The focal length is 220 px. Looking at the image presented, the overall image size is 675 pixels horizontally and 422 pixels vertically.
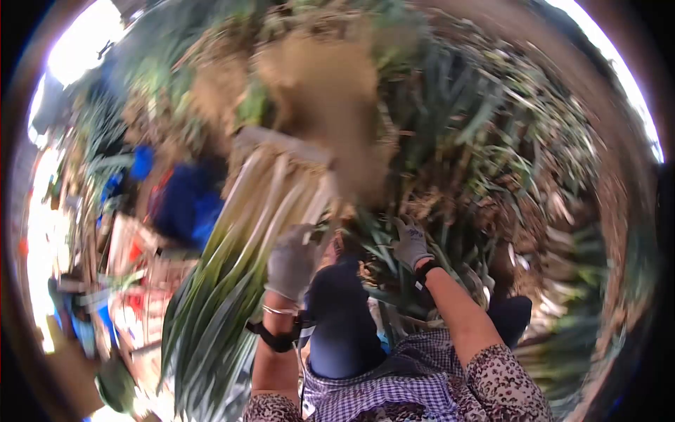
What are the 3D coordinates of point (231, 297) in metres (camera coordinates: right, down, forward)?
(-0.258, 0.195, 0.426)

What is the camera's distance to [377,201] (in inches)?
26.83

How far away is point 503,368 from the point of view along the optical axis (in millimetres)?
157

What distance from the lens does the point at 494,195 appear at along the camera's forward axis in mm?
780

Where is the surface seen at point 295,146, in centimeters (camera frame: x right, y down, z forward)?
(-12.5, -17.6, 54.0)

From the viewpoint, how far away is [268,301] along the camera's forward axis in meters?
0.287

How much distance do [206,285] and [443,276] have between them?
1.763ft

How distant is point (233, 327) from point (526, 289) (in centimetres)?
119.1

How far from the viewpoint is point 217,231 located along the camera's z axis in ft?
1.656

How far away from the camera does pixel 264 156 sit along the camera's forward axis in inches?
21.80

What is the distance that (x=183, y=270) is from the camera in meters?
0.652

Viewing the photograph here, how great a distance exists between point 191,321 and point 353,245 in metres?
0.572

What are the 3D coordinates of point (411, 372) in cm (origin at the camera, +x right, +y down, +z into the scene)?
(13.9, 32.1, 33.4)

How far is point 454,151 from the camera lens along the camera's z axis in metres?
0.708

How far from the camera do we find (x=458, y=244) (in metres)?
0.704

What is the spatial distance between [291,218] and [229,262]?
21.6cm

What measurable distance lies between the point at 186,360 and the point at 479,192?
1109 millimetres
